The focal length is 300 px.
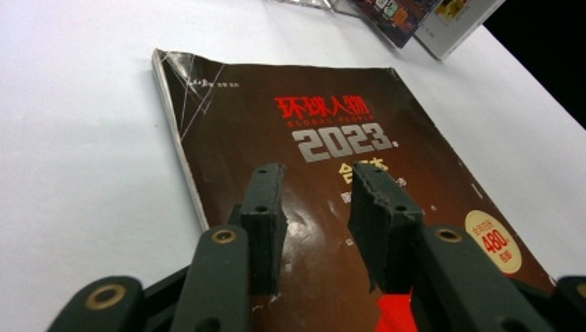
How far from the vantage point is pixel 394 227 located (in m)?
0.072

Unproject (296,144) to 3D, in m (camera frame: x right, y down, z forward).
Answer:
(0.002, -0.013, 0.178)

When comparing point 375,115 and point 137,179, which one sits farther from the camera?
point 375,115

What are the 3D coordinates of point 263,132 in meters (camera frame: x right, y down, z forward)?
(-0.017, -0.020, 0.173)

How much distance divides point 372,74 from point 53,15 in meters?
0.226

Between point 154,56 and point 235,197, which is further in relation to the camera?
point 154,56

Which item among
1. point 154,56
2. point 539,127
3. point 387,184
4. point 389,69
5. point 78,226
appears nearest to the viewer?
point 387,184

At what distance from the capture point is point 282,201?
15.2cm

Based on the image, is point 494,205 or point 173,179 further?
point 494,205

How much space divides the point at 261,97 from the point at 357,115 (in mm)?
74

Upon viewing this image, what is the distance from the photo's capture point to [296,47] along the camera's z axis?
0.248 meters

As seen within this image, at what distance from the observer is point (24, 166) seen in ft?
0.383

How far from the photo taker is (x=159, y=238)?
123mm

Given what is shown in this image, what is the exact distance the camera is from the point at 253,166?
0.513 ft

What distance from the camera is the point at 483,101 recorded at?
351 mm

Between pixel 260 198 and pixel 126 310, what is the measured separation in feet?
0.128

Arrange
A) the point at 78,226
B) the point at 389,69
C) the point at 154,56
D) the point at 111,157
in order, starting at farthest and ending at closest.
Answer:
the point at 389,69
the point at 154,56
the point at 111,157
the point at 78,226

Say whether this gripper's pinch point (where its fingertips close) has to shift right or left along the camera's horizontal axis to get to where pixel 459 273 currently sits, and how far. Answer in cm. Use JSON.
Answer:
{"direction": "right", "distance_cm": 2.2}

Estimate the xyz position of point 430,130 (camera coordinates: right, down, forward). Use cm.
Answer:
(11.6, -3.0, 25.1)

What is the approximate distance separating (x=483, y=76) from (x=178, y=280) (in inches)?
18.10

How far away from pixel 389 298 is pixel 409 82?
0.733ft

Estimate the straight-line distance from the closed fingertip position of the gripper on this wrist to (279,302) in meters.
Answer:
0.052

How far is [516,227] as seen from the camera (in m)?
0.235

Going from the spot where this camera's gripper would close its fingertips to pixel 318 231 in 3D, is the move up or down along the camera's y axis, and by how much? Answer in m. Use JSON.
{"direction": "down", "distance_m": 0.025}

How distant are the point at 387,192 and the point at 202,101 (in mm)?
120

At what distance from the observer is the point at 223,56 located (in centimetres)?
20.3

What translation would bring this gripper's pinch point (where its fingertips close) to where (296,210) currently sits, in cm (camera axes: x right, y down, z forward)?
(-0.8, 1.5, 3.9)
